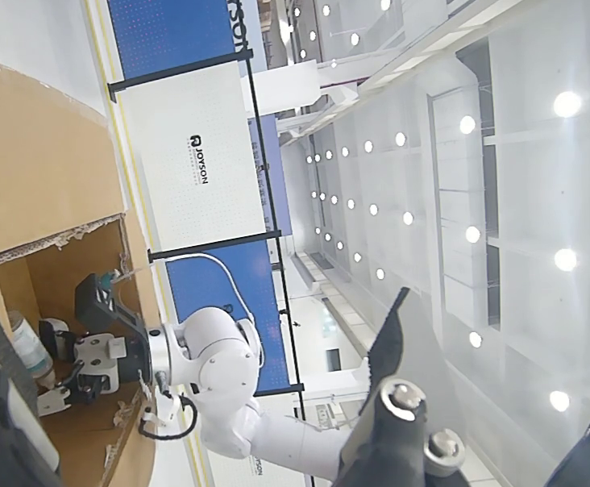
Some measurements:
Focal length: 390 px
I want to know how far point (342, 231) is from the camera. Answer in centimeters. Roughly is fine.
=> 809 cm or so.
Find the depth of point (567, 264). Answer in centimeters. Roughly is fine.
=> Depth: 461 cm.
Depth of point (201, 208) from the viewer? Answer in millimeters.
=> I'd estimate 3157 mm.
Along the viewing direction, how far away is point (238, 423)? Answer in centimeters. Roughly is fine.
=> Looks like 48 cm.
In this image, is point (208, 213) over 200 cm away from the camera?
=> Yep
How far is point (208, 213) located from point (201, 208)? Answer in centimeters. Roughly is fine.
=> About 7 cm, straight-line.
